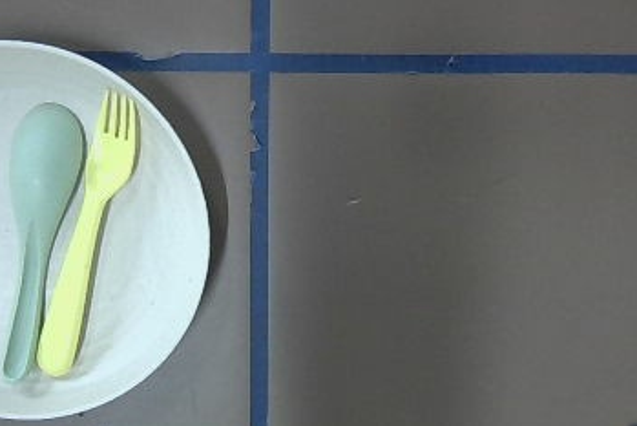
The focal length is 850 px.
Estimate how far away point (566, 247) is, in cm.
46.5
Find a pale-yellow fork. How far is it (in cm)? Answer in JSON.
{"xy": [90, 256], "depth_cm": 45.5}
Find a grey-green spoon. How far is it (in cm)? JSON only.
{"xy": [35, 222], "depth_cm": 45.0}
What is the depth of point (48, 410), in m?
0.462
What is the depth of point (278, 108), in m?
0.448
